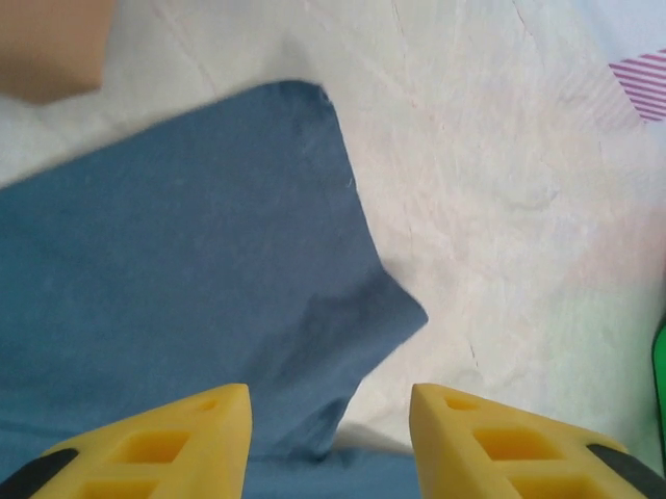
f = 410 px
Which of these is closer to the viewer: the spot at [352, 67] or the spot at [196, 231]?
Answer:
The spot at [196, 231]
How far back from the lens is the spot at [164, 287]?
Answer:
0.173 metres
So how much further back is the spot at [641, 178] than the spot at [541, 226], then?
Answer:
0.070 metres
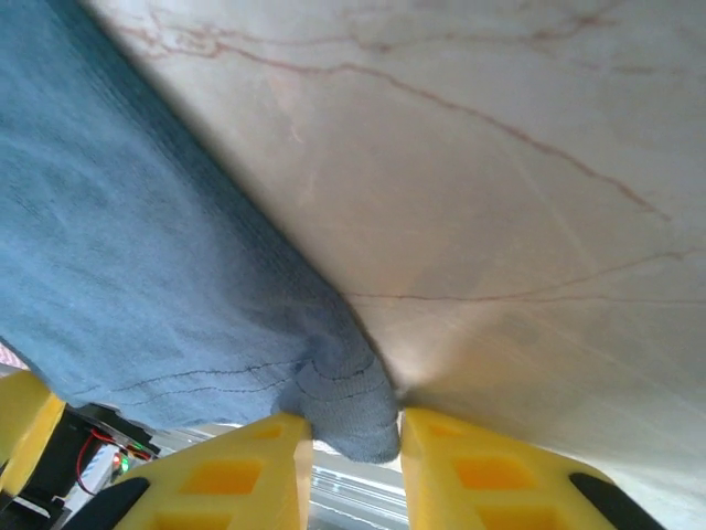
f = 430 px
Which of these is closer to the viewer: the spot at [242, 254] or the spot at [650, 176]?
Answer:
The spot at [650, 176]
How far back from the lens is the spot at [52, 278]?
Answer:
0.093 metres
So how much further back is the spot at [141, 392] than the spot at [166, 329], then?
Answer:
0.038 metres
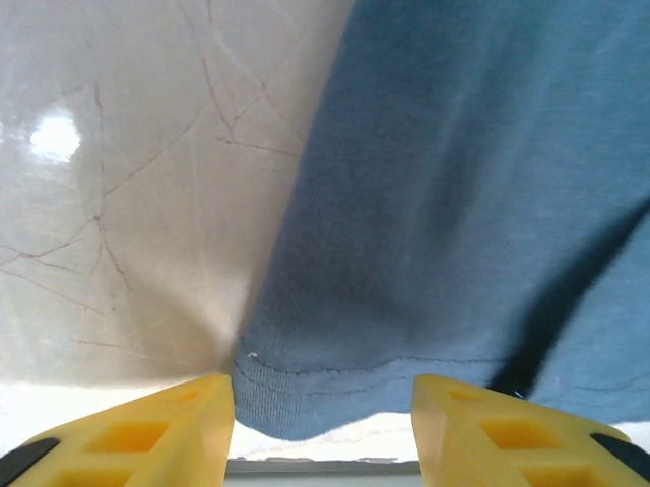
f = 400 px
Which of these is closer to the viewer: the spot at [572, 417] or the spot at [264, 357]?
Answer:
The spot at [572, 417]
How far back from the lens is the spot at [101, 202]?
Answer:
0.069 metres
So how much further back is the spot at [450, 320] than the spot at [621, 70], then?
Answer:
0.022 metres
